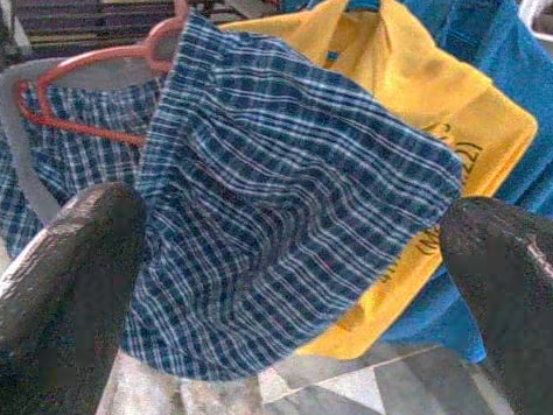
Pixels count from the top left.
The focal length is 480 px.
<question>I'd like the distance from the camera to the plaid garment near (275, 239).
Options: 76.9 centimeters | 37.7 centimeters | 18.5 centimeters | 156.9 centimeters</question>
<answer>37.7 centimeters</answer>
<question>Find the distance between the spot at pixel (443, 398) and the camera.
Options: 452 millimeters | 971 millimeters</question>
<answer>971 millimeters</answer>
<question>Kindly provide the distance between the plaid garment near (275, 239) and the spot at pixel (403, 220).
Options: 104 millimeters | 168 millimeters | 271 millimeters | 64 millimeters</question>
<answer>104 millimeters</answer>
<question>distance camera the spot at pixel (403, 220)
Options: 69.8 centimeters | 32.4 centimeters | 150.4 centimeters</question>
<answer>32.4 centimeters</answer>
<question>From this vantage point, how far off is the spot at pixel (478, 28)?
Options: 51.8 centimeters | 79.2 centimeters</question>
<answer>51.8 centimeters</answer>
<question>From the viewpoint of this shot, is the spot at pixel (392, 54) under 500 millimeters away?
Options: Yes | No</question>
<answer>Yes</answer>
